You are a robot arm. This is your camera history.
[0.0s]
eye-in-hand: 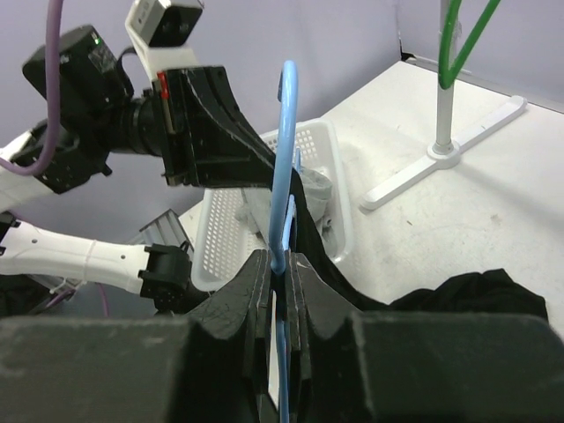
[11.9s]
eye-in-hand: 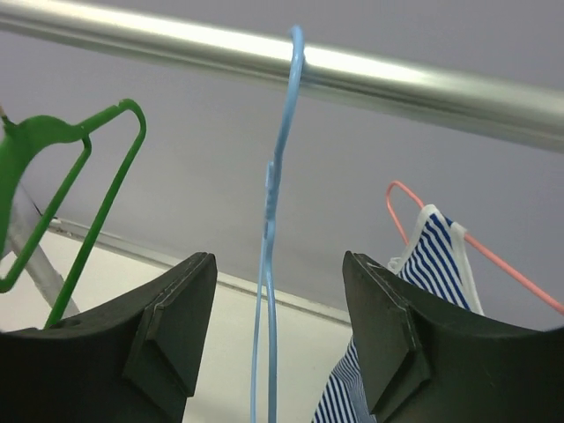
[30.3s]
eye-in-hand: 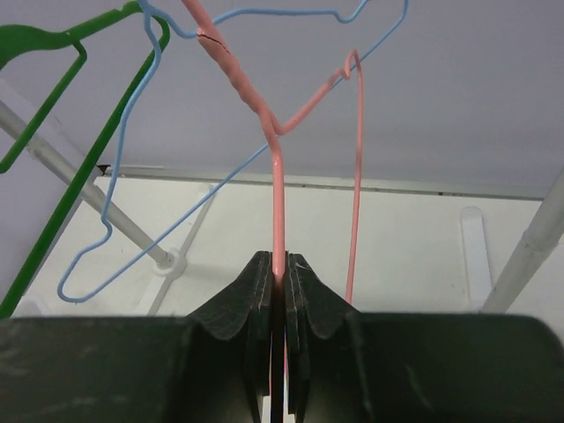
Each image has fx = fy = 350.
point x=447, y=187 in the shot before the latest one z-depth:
0.44 m
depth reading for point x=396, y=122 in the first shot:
0.77 m
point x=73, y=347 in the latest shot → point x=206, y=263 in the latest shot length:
0.65 m
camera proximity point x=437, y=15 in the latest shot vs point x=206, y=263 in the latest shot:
point x=437, y=15 in the latest shot
